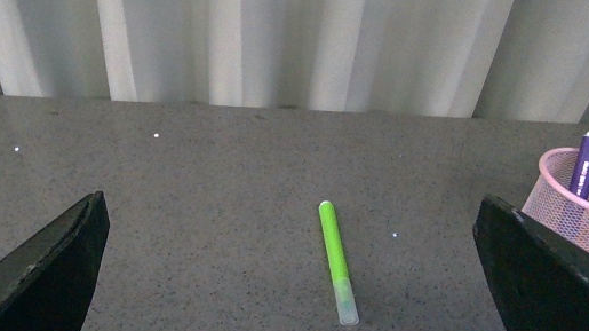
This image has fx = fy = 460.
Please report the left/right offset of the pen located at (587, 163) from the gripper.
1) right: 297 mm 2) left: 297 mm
1)
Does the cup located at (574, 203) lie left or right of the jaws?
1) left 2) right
2)
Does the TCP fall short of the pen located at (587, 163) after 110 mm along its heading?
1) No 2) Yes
2)
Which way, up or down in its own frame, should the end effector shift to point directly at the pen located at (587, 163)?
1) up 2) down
2)
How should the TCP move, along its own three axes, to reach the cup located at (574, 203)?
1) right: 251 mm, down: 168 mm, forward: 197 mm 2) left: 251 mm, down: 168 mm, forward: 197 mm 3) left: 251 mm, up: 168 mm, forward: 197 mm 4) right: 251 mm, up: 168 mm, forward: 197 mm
1)
